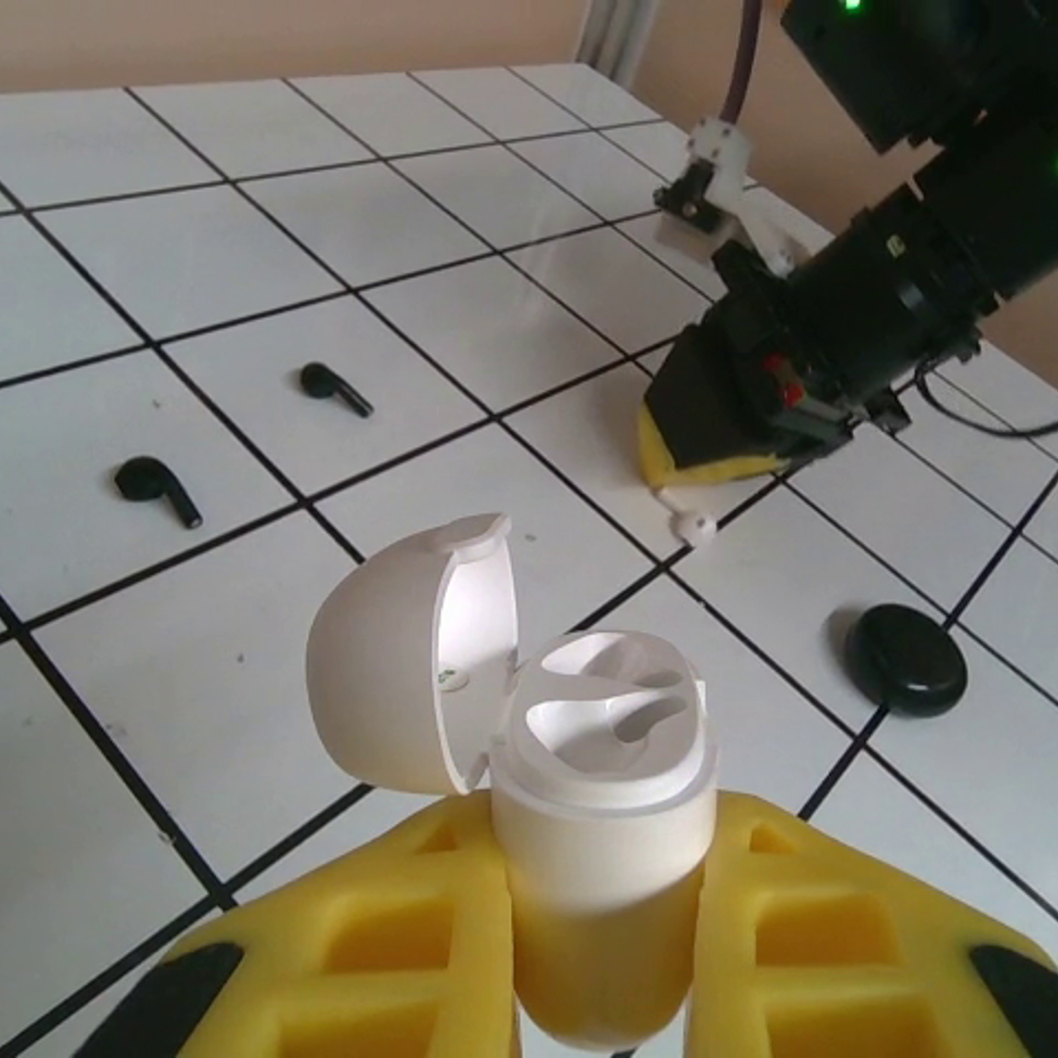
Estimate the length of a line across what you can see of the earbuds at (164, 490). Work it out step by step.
Physical span ≈ 2.9 cm
Opposite edges: (119, 468), (195, 505)
Span in pixels = √((195 − 119)² + (505 − 468)²) = 85 px
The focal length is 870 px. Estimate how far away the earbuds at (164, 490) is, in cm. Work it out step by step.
Distance from the camera = focal length × physical span ÷ span in pixels = 870 × 2.9 ÷ 85 = 29.7 cm
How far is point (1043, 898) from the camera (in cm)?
30.4
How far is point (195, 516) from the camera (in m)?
0.29
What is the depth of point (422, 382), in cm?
38.5
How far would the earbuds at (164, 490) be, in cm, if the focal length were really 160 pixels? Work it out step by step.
Distance from the camera = focal length × physical span ÷ span in pixels = 160 × 2.9 ÷ 85 = 5.5 cm
